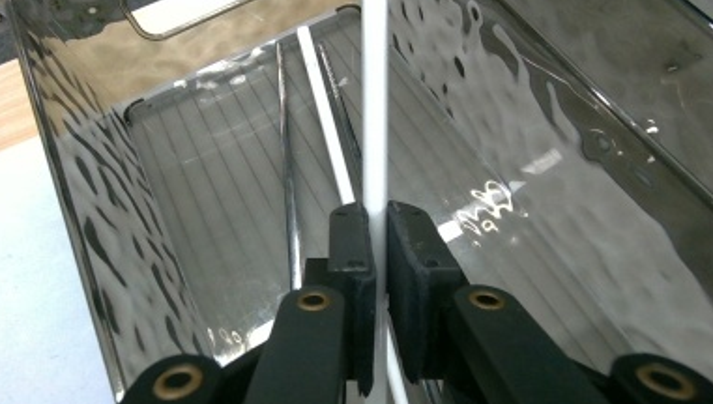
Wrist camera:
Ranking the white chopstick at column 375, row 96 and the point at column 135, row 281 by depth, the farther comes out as the point at column 135, row 281.
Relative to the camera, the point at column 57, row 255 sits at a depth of 18.7 cm.
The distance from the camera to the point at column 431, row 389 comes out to 15.4 cm.
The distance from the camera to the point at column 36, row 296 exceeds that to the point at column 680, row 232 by 6.1 cm.
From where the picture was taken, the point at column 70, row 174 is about 12.2 cm away.
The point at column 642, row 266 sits 13.6 cm from the camera.
